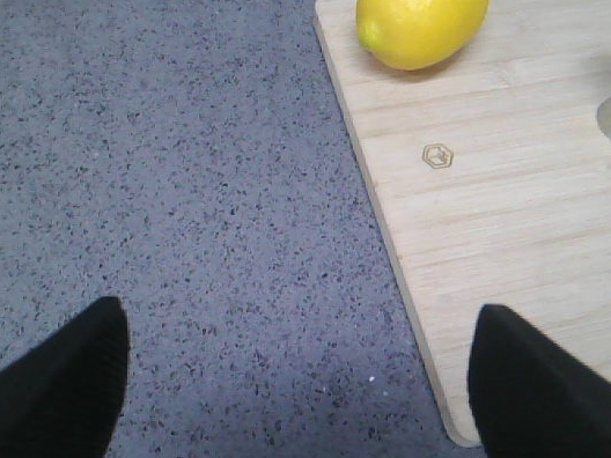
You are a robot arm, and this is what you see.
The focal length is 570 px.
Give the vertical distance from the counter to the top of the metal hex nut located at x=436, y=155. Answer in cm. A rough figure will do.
Its top is 2 centimeters up.
